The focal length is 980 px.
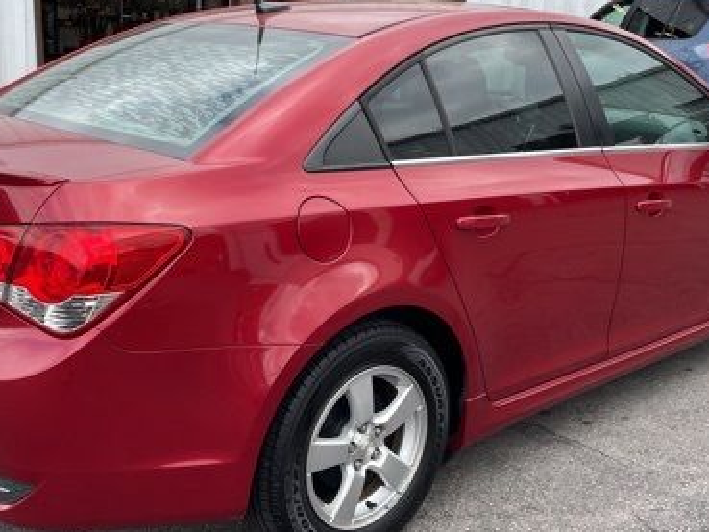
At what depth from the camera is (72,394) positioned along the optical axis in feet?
7.39

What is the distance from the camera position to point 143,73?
123 inches

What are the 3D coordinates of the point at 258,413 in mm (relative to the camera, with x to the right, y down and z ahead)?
(-241, 370, 2469)

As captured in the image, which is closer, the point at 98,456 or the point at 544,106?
the point at 98,456

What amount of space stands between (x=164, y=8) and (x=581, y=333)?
71.1ft

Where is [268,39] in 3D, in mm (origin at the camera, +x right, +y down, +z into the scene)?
(-280, -734, 3150)

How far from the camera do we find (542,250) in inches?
126

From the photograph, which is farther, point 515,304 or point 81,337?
point 515,304

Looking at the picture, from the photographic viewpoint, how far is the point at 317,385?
8.46ft

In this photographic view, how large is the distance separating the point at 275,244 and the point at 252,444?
51 cm

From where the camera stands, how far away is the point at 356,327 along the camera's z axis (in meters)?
2.67

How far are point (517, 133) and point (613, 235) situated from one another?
538 millimetres

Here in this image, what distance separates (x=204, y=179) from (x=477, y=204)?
0.91 m

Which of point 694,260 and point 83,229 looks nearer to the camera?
point 83,229

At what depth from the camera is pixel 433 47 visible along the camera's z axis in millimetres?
3071

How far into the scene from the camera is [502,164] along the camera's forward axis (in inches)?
123

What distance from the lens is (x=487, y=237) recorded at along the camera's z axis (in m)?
2.99

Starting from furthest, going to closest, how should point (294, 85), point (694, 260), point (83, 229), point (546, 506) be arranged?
1. point (694, 260)
2. point (546, 506)
3. point (294, 85)
4. point (83, 229)

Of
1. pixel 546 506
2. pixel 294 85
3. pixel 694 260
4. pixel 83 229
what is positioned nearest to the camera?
pixel 83 229

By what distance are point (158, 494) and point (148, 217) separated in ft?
2.26

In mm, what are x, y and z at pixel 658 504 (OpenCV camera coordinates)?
(996, 781, 3270)

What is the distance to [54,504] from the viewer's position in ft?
7.68

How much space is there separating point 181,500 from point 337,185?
35.8 inches
